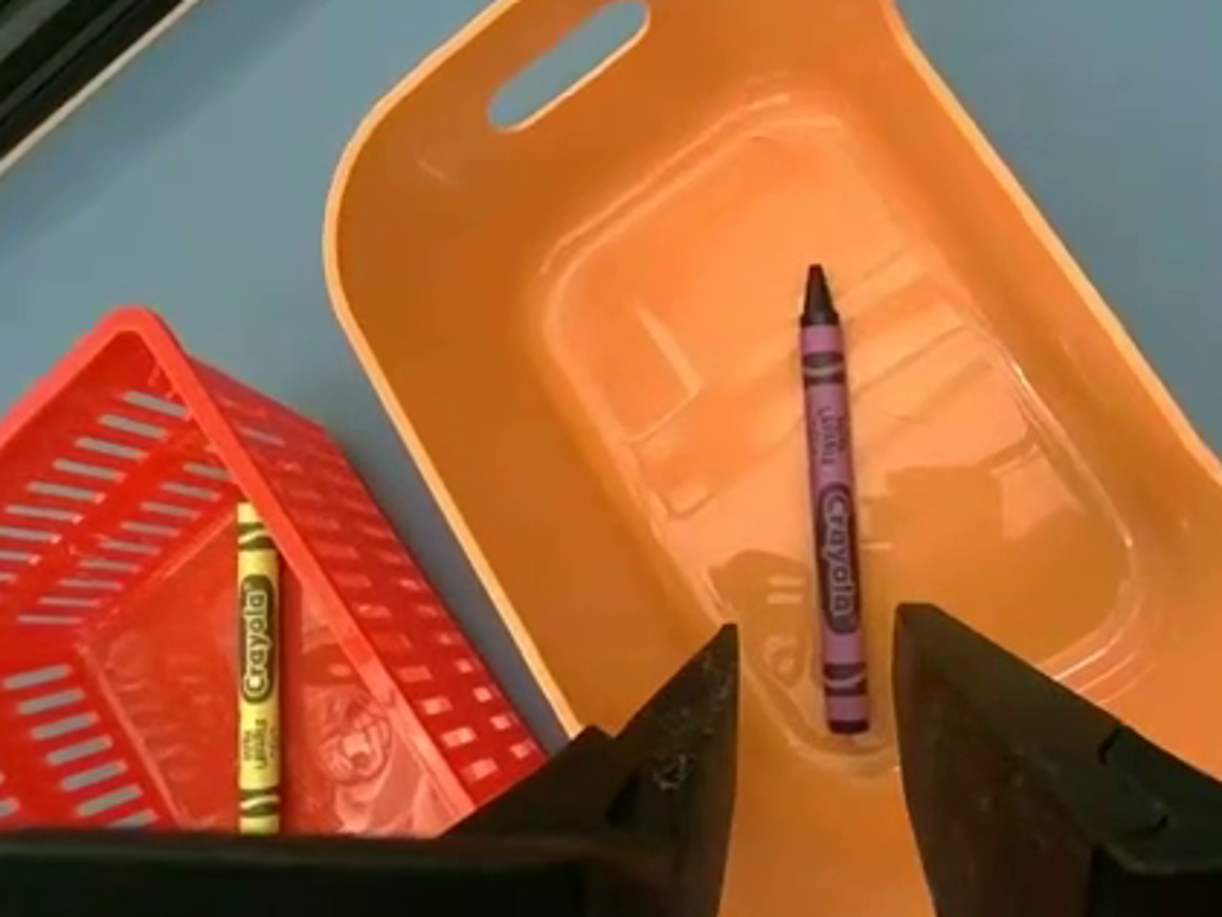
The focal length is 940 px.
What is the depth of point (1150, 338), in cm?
18.3
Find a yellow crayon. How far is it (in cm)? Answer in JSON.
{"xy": [262, 753], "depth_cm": 21.6}
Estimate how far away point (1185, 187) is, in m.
0.183
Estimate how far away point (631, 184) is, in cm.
20.0
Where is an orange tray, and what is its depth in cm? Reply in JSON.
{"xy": [564, 256], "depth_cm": 20.5}
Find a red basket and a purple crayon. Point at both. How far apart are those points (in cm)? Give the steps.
Red basket: pixel (4, 692), depth ~ 21.7 cm
Purple crayon: pixel (822, 335), depth ~ 18.7 cm
Offset in the image plane ~ 20.2 cm
Depth offset = 21.7 - 18.7 = 3.0 cm
Total distance = sqrt(offset in the image plane**2 + depth offset**2) = sqrt(20.2**2 + 3.0**2) = 20.4 cm
